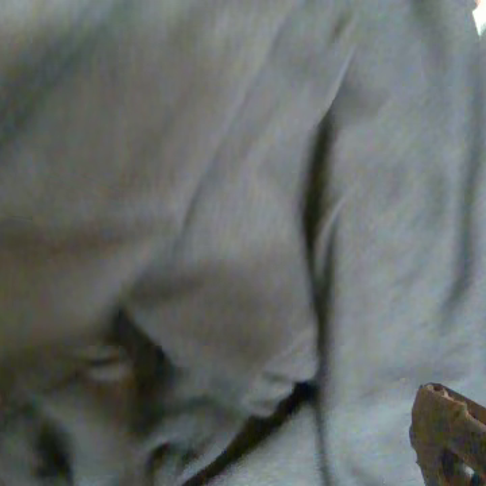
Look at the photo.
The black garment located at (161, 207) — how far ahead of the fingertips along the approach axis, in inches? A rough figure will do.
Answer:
around 4 inches
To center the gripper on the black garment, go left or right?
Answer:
left
